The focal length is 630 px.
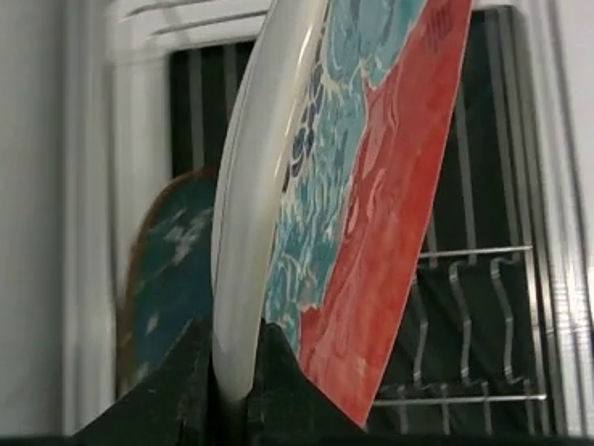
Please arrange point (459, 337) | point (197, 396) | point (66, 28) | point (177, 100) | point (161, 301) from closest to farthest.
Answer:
point (197, 396)
point (161, 301)
point (459, 337)
point (177, 100)
point (66, 28)

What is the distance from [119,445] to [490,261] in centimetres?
43.1

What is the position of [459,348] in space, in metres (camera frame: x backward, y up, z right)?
(-0.466, -0.093, 0.120)

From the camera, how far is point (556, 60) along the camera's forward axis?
1.807 feet

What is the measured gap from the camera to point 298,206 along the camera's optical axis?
0.572 ft

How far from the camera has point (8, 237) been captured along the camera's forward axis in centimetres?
61.0

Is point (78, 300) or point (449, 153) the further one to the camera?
point (78, 300)

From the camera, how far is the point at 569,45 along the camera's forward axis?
1.810 feet

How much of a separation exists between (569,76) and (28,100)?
20.65 inches

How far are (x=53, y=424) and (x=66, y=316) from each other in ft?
0.438

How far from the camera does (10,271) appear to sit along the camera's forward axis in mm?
608

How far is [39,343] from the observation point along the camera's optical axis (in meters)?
0.643

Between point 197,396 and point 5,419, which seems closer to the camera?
point 197,396

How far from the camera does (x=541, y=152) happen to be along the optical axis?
0.537 m

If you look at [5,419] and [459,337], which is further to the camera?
[5,419]

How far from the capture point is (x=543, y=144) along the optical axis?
21.20 inches

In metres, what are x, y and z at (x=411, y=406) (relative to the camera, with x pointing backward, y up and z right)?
(-0.464, -0.136, 0.084)

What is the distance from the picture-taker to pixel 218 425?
0.105 metres

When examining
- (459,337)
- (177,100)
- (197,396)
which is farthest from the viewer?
(177,100)

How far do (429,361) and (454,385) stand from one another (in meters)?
0.025

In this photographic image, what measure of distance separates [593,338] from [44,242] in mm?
536

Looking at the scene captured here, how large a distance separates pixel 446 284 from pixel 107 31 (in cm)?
40.5

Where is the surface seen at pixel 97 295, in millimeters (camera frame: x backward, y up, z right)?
(-578, -68, -186)
